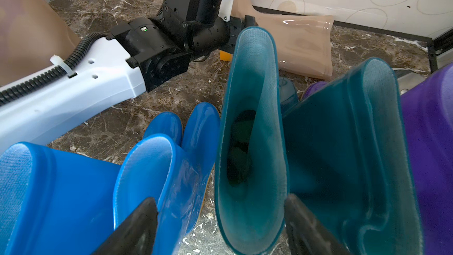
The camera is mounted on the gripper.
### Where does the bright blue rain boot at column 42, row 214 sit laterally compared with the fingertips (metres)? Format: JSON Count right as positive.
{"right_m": -0.133}

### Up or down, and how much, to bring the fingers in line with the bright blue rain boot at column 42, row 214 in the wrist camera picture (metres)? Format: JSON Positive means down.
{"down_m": 0.038}

